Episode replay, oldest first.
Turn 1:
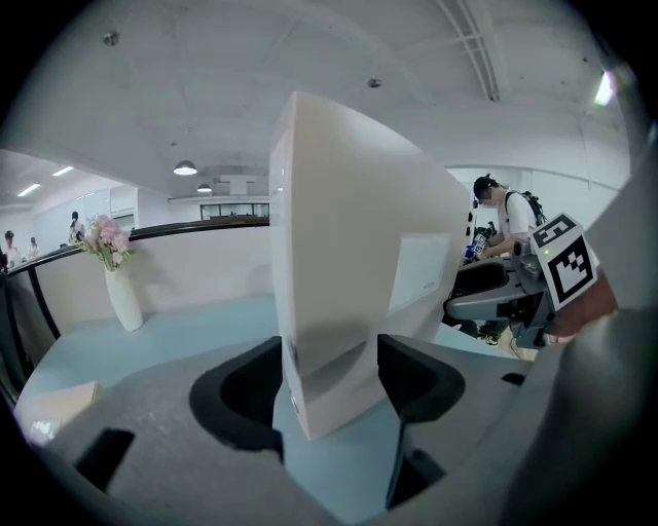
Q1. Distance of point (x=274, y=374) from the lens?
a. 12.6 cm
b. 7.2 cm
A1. b

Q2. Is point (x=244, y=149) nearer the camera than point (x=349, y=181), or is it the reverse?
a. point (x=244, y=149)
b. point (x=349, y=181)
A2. b

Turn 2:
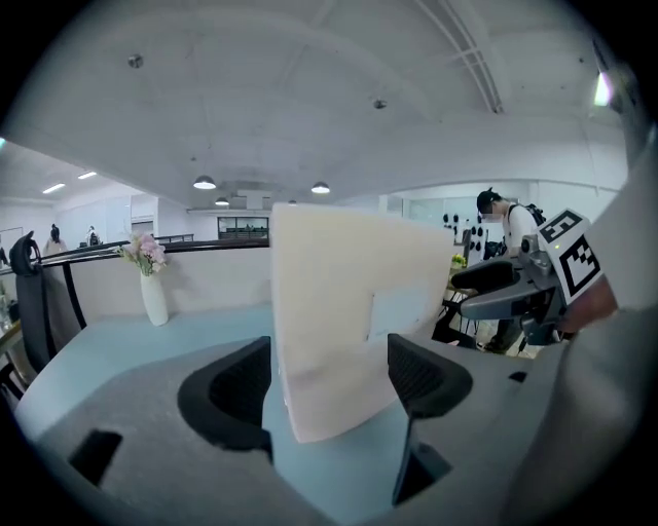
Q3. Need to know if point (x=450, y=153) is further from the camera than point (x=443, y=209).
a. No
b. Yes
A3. a

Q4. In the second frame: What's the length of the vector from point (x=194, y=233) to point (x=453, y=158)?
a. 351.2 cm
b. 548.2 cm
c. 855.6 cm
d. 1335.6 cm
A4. c

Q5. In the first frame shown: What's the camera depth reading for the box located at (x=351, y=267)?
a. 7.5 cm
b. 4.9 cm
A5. a

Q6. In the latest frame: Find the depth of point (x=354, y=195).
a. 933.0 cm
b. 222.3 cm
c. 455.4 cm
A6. c

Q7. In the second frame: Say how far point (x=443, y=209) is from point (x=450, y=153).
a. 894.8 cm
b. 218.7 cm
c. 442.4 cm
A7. b

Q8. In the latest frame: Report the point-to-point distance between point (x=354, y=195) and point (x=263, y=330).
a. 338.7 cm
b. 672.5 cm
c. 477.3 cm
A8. c

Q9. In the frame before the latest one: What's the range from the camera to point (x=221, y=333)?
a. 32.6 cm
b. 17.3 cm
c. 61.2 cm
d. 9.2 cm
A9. a

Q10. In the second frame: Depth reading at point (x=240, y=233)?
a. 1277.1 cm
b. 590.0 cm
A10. b

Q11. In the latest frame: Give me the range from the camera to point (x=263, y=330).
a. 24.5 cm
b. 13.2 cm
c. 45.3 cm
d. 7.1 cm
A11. c

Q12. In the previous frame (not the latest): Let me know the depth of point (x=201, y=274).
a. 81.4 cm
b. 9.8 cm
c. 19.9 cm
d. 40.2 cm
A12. d

